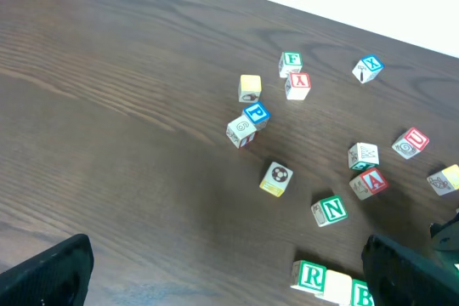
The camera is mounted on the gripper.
**Question:** A horizontal scan of the image sees the pale block located at (279, 174) before the plain-sided block located at (362, 152). At which edge, right or left, does the scan finish?
**Answer:** right

**Question:** Does the plain-sided block located at (362, 152) fall inside the left half of the frame?
**Answer:** no

**Question:** From the camera's view, would pushing the pale block located at (279, 174) on its right side make it slide toward the yellow-topped block located at (453, 172)?
**Answer:** no

**Question:** Which side of the frame should the arm head for if it wants to touch the yellow-topped block located at (453, 172): left or right?
**Answer:** right

